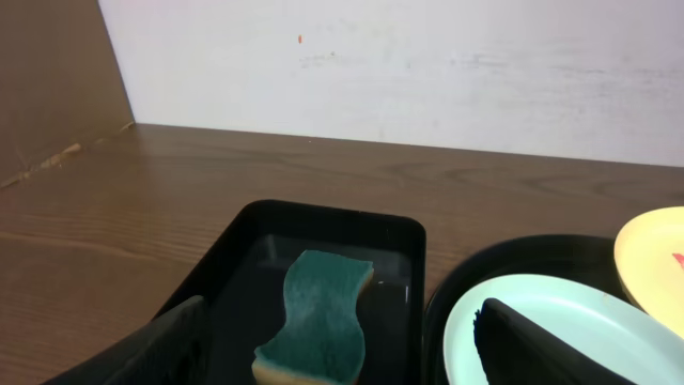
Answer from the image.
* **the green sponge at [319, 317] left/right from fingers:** 0.02 metres to the left
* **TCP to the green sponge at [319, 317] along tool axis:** 0.12 metres
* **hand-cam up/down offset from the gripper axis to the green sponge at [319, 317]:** 0.12 metres down
